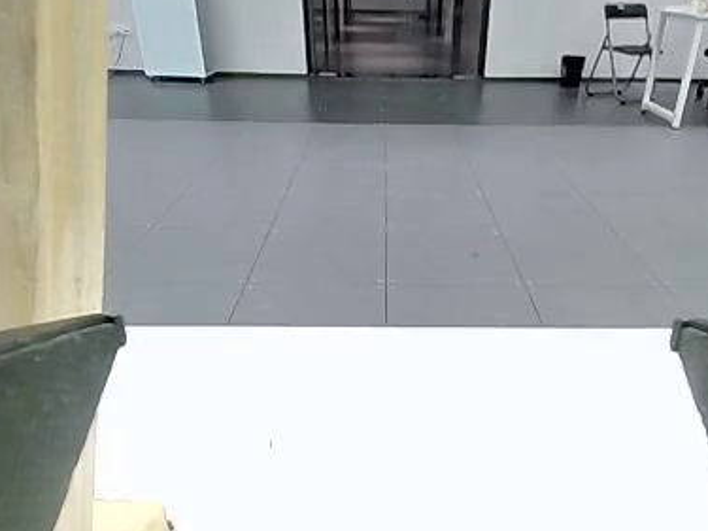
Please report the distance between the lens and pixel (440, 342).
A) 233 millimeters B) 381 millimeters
B
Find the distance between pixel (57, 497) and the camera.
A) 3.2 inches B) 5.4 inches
A
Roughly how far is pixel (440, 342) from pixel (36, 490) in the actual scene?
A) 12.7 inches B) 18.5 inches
A
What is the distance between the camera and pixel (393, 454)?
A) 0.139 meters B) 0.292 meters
B
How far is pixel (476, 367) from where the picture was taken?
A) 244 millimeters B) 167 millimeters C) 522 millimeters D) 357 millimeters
D
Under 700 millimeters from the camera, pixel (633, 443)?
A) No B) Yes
B
